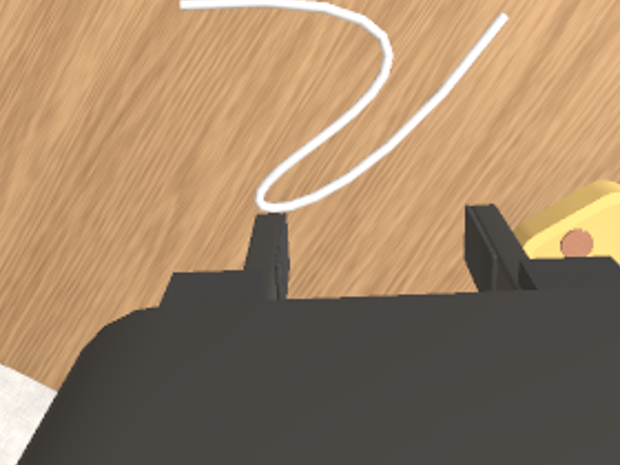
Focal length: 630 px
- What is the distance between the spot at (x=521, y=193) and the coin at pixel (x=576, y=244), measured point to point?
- approx. 2.0 inches
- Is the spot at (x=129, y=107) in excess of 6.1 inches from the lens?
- yes
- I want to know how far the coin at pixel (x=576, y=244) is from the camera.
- approx. 16.6 inches
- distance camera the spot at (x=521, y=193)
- approx. 16.2 inches
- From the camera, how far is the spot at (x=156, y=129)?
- approx. 15.4 inches
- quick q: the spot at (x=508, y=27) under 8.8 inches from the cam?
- no
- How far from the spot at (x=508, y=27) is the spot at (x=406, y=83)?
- approx. 2.7 inches
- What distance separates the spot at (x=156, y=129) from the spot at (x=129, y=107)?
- approx. 0.8 inches
